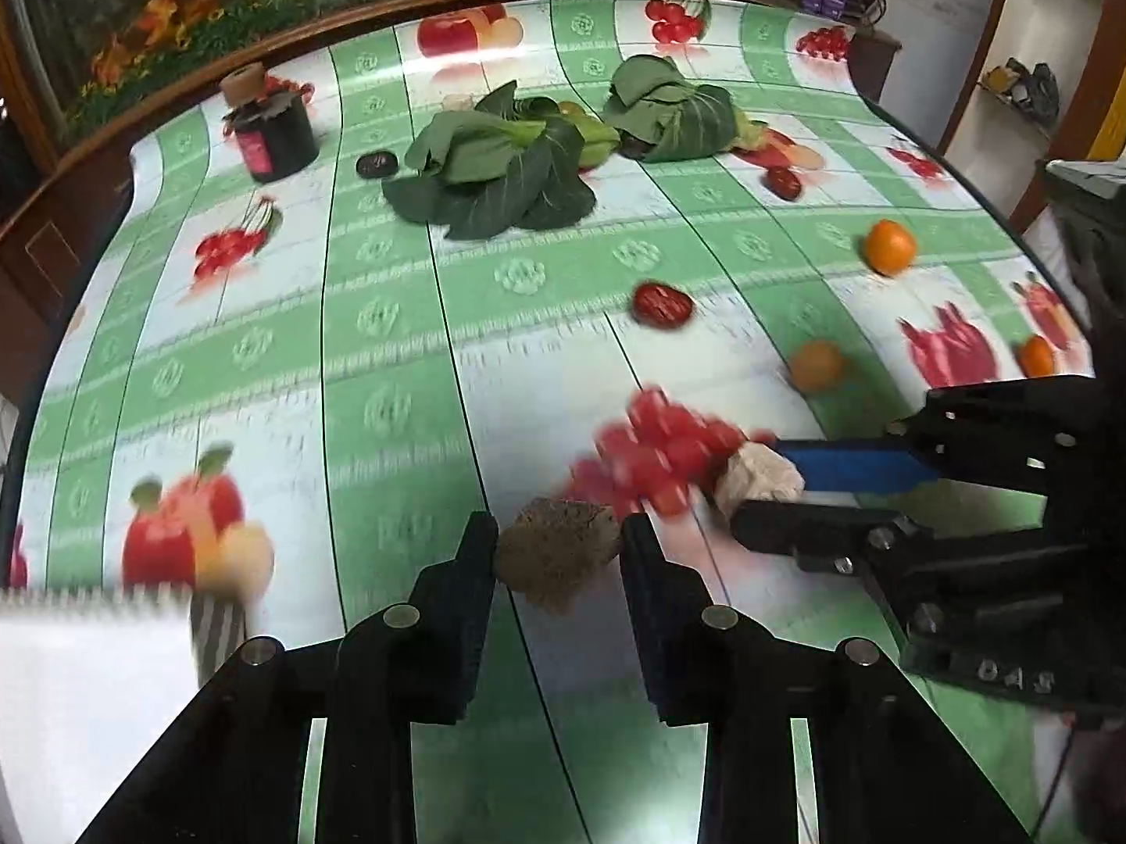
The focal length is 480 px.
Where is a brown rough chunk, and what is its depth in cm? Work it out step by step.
Location: (554, 556)
Endpoints: (511, 591), (598, 505)
Apparent span = √((598 - 511)² + (591 - 505)²) = 122 px
Real span ≈ 2.9 cm
Depth = focal length · real span / apparent span = 480 · 2.9 / 122 = 11.4 cm
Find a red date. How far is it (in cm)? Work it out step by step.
Location: (662, 304)
Endpoints: (631, 297), (693, 316)
Apparent span = √((693 - 631)² + (316 - 297)²) = 65 px
Real span ≈ 2.8 cm
Depth = focal length · real span / apparent span = 480 · 2.8 / 65 = 20.7 cm
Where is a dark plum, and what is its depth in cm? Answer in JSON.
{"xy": [376, 164], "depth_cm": 26.0}
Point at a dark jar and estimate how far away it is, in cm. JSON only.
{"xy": [273, 134], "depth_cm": 25.1}
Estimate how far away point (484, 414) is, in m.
0.183
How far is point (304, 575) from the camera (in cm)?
15.0
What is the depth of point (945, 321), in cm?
21.7
